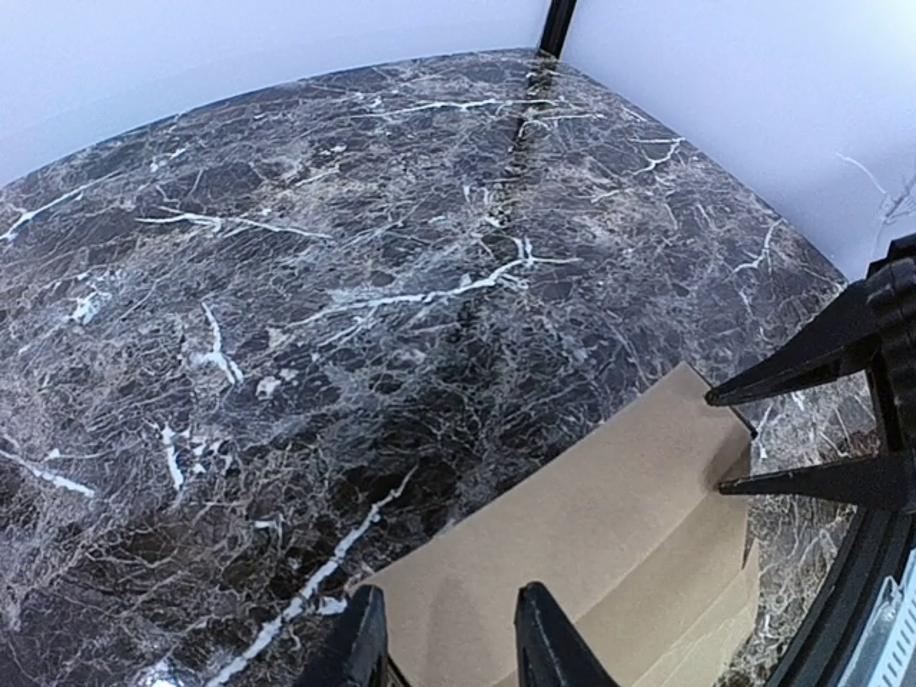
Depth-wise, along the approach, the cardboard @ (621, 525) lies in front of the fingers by 6 cm.
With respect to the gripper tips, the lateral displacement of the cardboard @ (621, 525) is 6 cm right.
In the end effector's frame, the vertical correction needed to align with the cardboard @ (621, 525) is 4 cm down.
